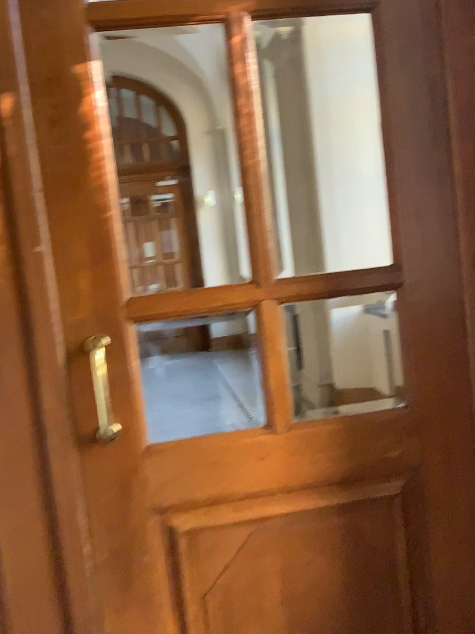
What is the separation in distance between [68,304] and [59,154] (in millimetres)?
355

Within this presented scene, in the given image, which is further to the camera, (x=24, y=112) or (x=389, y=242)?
(x=389, y=242)

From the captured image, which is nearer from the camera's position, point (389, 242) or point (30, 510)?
point (30, 510)

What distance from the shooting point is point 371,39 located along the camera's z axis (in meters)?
1.56

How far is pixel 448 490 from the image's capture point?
1695 millimetres

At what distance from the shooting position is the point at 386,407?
5.42 ft

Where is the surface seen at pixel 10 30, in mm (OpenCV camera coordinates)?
(-514, -646, 1382)

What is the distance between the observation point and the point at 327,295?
162 centimetres

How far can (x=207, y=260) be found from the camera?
229 centimetres

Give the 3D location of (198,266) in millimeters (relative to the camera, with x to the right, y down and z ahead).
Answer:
(-100, -129, 1585)

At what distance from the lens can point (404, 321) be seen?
1.63 m

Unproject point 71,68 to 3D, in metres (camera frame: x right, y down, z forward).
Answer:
(-0.39, -0.58, 1.44)

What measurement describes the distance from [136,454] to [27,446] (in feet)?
0.85

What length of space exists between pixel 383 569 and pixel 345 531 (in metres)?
0.15

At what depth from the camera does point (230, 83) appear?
1.51 m

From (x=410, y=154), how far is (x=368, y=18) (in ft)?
1.17

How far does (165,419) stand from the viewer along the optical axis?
1.58 meters

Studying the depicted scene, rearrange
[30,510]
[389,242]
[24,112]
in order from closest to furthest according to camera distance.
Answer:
[24,112] → [30,510] → [389,242]

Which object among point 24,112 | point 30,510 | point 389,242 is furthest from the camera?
point 389,242

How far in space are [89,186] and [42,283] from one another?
0.26 m

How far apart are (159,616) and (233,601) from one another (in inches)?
7.5

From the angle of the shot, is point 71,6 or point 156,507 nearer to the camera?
point 71,6

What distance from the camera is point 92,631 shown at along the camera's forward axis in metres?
1.55
